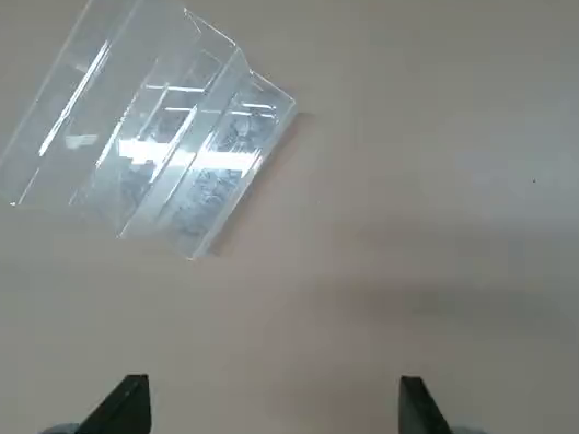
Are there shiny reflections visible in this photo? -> Yes, there are
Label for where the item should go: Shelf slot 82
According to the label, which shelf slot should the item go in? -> Slot 82
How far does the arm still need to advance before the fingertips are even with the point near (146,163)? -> 32.3 cm
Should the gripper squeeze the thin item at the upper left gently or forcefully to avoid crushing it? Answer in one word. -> Gently
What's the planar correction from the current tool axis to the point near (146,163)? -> 16.6 cm to the left, 10.1 cm up
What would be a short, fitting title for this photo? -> Clear plastic on a table
